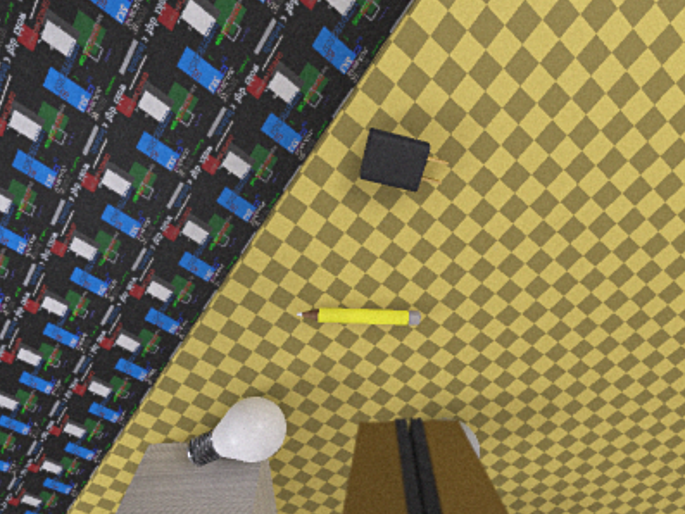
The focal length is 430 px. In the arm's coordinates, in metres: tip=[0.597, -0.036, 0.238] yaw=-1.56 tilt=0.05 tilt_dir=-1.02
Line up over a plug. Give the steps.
Plug: pixel (395, 161)
Where the gripper would land: (351, 180)
Error right in the picture ~ 0.028 m
Error up in the picture ~ 0.014 m
Picture right, in the arm's axes = (cos(yaw), sin(yaw)) = (cos(-1.56), sin(-1.56)) = (0.011, -1.000)
Picture up, in the arm's axes = (-sin(yaw), cos(yaw)) = (1.000, 0.011)
Move = error right * picture right + error up * picture up = 0.028 * (0.011, -1.000) + 0.014 * (1.000, 0.011) = (0.014, -0.028) m
Goal = tip + move = (0.597, -0.036) + (0.014, -0.028) = (0.611, -0.064) m
Distance to move = sqrt(0.014**2 + (-0.028)**2) = 0.031 m
Lined up before moving (within 0.02 m)? 0.031 >= 0.02, so no
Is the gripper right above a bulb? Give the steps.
Bulb: pixel (242, 433)
Where the gripper would land: (351, 180)
Error right in the picture ~ -0.091 m
Error up in the picture ~ -0.179 m
Picture right, in the arm's axes = (cos(yaw), sin(yaw)) = (cos(-1.56), sin(-1.56)) = (0.011, -1.000)
Picture up, in the arm's axes = (-sin(yaw), cos(yaw)) = (1.000, 0.011)
Move = error right * picture right + error up * picture up = -0.091 * (0.011, -1.000) + (-0.179) * (1.000, 0.011) = (-0.180, 0.089) m
Goal = tip + move = (0.597, -0.036) + (-0.180, 0.089) = (0.417, 0.053) m
Distance to move = sqrt((-0.180)**2 + 0.089**2) = 0.201 m
Lined up (within 0.02 m)? 0.201 >= 0.02, so no
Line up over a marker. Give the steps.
Marker: pixel (363, 316)
Where the gripper would land: (351, 180)
Error right in the picture ~ 0.007 m
Error up in the picture ~ -0.100 m
Picture right, in the arm's axes = (cos(yaw), sin(yaw)) = (cos(-1.56), sin(-1.56)) = (0.011, -1.000)
Picture up, in the arm's axes = (-sin(yaw), cos(yaw)) = (1.000, 0.011)
Move = error right * picture right + error up * picture up = 0.007 * (0.011, -1.000) + (-0.100) * (1.000, 0.011) = (-0.100, -0.008) m
Goal = tip + move = (0.597, -0.036) + (-0.100, -0.008) = (0.497, -0.044) m
Distance to move = sqrt((-0.100)**2 + (-0.008)**2) = 0.100 m
Lined up before moving (within 0.02 m)? 0.100 >= 0.02, so no
